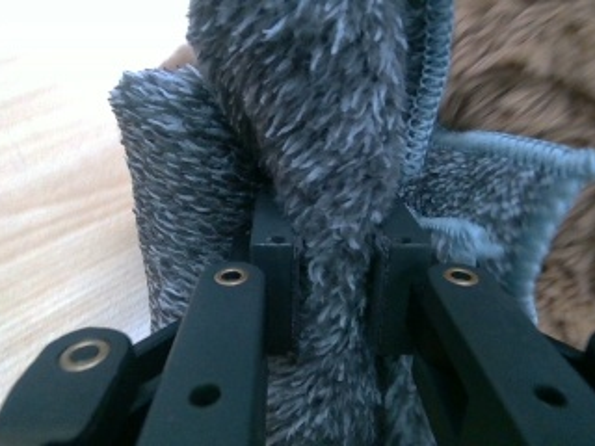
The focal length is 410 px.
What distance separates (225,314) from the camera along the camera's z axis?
6.6 cm

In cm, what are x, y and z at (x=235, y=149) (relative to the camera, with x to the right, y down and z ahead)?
(-1.6, -1.9, 10.5)

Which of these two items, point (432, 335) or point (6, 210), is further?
point (6, 210)

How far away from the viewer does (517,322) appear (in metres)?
0.064

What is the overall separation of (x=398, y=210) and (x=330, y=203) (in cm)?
1.9

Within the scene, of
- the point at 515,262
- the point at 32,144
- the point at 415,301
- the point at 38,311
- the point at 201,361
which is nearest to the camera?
the point at 201,361

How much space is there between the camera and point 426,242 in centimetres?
8.3

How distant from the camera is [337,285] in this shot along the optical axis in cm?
8.7

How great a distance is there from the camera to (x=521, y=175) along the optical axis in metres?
0.105

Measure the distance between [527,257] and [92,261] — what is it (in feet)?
0.510

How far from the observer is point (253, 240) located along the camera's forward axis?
82 millimetres

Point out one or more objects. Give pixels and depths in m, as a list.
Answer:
- grey fleece cloth [322,112]: 0.086 m

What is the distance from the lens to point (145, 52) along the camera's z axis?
0.751 feet

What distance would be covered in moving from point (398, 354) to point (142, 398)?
0.172 feet

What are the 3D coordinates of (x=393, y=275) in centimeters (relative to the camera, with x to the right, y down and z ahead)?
(2.0, 1.1, 8.3)

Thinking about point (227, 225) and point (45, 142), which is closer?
point (227, 225)

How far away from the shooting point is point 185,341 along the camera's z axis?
60 millimetres

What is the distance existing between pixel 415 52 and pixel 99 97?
0.168 m
